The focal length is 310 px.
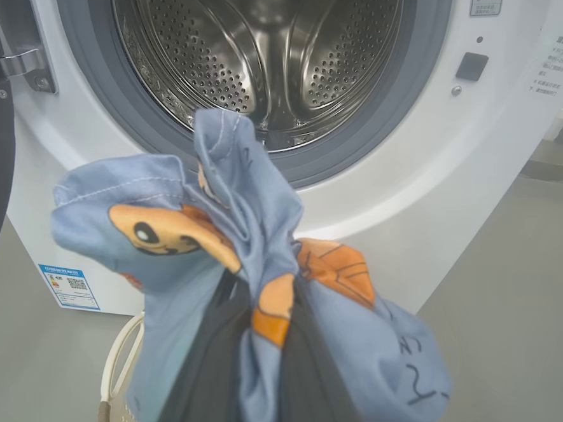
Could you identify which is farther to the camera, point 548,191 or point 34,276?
point 548,191

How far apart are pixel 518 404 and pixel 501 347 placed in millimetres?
97

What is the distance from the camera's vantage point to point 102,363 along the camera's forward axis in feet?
1.48

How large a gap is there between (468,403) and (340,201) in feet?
1.30

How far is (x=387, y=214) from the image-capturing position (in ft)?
1.16

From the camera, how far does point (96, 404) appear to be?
411 mm

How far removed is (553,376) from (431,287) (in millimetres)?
323

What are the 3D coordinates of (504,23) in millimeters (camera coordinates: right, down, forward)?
(181, -152, 244)

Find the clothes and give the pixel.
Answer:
[268,190]

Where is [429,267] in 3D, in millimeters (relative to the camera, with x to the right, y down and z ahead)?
(194, 75, 412)

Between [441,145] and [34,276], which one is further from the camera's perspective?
[34,276]

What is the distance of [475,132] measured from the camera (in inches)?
11.59

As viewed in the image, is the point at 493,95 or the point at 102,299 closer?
the point at 493,95

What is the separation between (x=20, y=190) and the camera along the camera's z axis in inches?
13.04

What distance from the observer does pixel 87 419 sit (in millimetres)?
397

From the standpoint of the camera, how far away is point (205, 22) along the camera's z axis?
524 millimetres

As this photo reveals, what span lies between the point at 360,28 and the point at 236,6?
214 millimetres

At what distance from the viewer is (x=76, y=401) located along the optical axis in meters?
0.41
